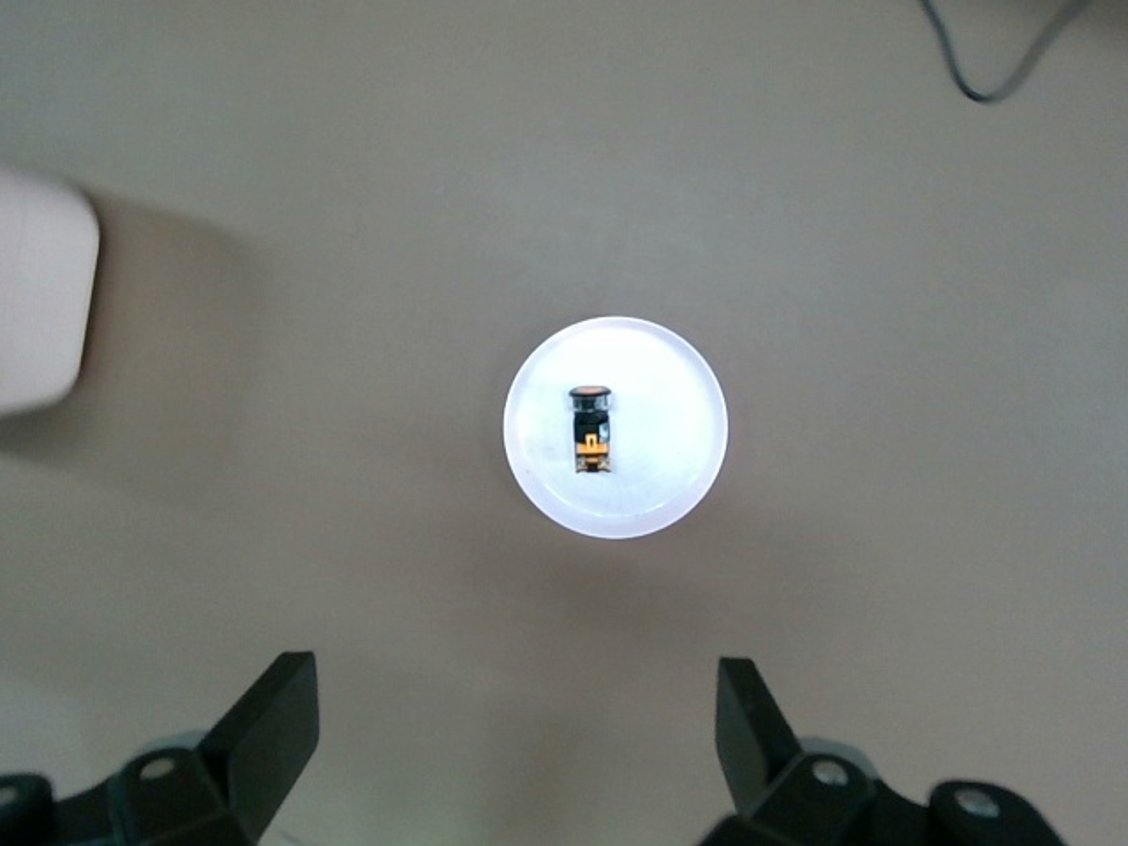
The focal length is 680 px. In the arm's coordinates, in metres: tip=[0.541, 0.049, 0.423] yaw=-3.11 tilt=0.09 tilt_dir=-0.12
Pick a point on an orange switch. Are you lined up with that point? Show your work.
Orange switch: pixel (591, 429)
Spot straight below the gripper: (592, 450)
Gap right in the picture: about -0.001 m
Gap up in the picture: about 0.017 m
Picture right, in the arm's axes = (cos(yaw), sin(yaw)) = (cos(-3.11), sin(-3.11)) = (-1.000, -0.032)
Picture up, in the arm's axes = (-sin(yaw), cos(yaw)) = (0.032, -1.000)
Move = gap right * picture right + gap up * picture up = -0.001 * (-1.000, -0.032) + 0.017 * (0.032, -1.000) = (0.002, -0.017) m
Goal = tip + move = (0.541, 0.049) + (0.002, -0.017) = (0.543, 0.032) m
Length of the move = sqrt(0.002^2 + (-0.017)^2) = 0.017 m
Lined up (within 0.02 m)? 0.017 < 0.02, so yes
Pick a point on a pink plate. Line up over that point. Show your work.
Pink plate: pixel (668, 462)
Spot straight below the gripper: (592, 450)
Gap right in the picture: about 0.063 m
Gap up in the picture: about -0.015 m
Picture right, in the arm's axes = (cos(yaw), sin(yaw)) = (cos(-3.11), sin(-3.11)) = (-1.000, -0.032)
Picture up, in the arm's axes = (-sin(yaw), cos(yaw)) = (0.032, -1.000)
Move = gap right * picture right + gap up * picture up = 0.063 * (-1.000, -0.032) + (-0.015) * (0.032, -1.000) = (-0.063, 0.013) m
Goal = tip + move = (0.541, 0.049) + (-0.063, 0.013) = (0.478, 0.062) m
Length of the move = sqrt((-0.063)^2 + 0.013^2) = 0.064 m
Lined up before the move (within 0.02 m)? 0.064 >= 0.02, so no
